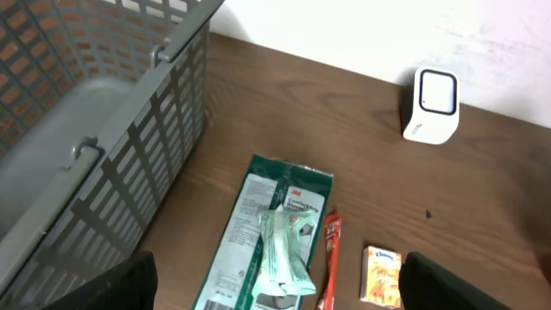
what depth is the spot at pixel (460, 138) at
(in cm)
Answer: 61.1 cm
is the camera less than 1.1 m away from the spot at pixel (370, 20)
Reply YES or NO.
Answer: YES
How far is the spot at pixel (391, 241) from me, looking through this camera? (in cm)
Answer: 48.0 cm
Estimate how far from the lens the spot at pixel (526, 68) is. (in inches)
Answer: 22.3 in
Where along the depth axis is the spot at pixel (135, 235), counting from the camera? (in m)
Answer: 0.368 m
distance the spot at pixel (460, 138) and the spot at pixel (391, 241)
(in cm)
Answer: 28.6 cm
